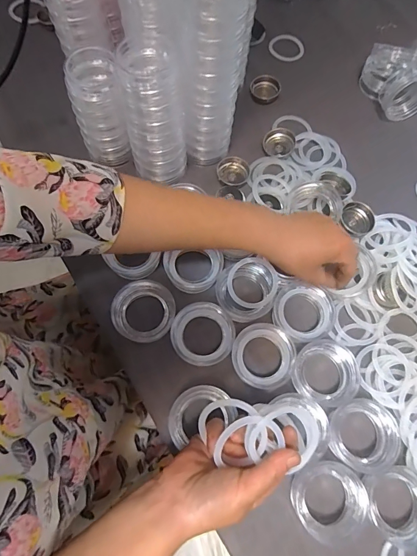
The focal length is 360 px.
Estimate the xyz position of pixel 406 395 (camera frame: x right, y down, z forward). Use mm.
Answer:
(216, 128, 395)

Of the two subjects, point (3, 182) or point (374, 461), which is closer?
point (3, 182)

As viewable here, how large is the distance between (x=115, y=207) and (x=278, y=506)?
0.331 meters

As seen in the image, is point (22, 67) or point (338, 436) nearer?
point (338, 436)

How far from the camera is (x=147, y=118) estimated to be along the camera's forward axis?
1.239ft

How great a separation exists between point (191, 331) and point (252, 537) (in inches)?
8.39

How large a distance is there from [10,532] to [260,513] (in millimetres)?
234

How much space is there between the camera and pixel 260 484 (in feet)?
0.885

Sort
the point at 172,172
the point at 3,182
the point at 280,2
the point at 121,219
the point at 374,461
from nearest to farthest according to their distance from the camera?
the point at 3,182
the point at 121,219
the point at 374,461
the point at 172,172
the point at 280,2

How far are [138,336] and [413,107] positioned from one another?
21.03 inches

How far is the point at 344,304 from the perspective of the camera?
1.441ft

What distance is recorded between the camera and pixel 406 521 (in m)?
0.360

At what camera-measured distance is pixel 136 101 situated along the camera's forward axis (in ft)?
1.199

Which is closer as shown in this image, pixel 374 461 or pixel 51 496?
pixel 51 496

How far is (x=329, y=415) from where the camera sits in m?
0.384

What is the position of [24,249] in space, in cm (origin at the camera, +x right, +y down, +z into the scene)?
(-14.5, -2.2, 28.6)

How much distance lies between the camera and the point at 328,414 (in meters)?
0.384

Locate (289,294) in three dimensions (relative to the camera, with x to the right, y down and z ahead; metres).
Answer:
(0.095, 0.019, 0.424)

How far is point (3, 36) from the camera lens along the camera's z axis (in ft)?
2.018

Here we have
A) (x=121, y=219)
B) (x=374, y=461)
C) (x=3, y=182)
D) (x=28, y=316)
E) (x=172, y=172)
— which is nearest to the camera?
(x=3, y=182)

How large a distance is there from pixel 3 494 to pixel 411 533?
36.5 centimetres

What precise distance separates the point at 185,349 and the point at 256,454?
5.45 inches

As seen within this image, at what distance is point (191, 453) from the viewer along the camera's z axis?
0.296 m
